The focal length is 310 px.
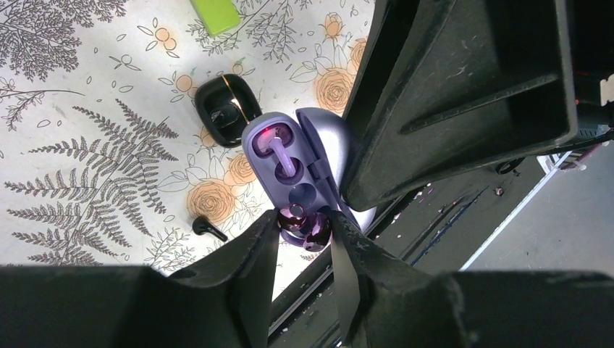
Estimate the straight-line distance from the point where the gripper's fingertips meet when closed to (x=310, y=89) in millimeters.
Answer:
156

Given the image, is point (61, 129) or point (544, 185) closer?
point (61, 129)

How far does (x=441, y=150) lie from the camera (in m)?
0.12

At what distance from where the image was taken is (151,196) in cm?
25.0

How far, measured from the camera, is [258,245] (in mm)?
97

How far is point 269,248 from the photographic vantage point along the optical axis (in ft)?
0.36

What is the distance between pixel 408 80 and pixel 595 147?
45.7 cm

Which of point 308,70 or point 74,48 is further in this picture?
point 308,70

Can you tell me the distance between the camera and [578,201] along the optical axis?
1.375 feet

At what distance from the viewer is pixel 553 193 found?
39.9 centimetres

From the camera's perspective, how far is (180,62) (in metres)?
0.24

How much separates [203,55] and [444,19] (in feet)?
0.66

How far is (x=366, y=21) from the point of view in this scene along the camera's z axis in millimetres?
275

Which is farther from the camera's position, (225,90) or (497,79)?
(225,90)

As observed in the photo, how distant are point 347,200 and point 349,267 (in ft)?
0.15

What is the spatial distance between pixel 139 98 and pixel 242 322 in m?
0.22

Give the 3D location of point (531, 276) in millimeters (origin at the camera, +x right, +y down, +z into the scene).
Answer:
(24, 11, 33)

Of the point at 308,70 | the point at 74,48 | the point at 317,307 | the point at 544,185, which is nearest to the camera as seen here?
the point at 74,48

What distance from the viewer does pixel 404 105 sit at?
0.10 m

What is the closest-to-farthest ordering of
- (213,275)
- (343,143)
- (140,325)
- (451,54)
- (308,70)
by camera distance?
(140,325) < (213,275) < (451,54) < (343,143) < (308,70)

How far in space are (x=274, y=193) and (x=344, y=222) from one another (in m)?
0.03

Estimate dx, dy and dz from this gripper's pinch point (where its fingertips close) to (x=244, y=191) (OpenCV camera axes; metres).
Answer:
(-0.054, -0.007, 0.124)

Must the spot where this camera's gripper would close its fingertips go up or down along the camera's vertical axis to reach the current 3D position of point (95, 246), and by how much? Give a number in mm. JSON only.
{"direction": "down", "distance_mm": 36}

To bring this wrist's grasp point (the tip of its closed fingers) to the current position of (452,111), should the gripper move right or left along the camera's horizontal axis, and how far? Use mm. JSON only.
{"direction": "right", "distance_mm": 50}

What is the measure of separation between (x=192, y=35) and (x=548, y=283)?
0.26m

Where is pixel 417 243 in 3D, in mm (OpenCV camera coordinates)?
(121, 74, 346)

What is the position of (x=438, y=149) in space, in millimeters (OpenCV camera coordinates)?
(48, -10, 115)
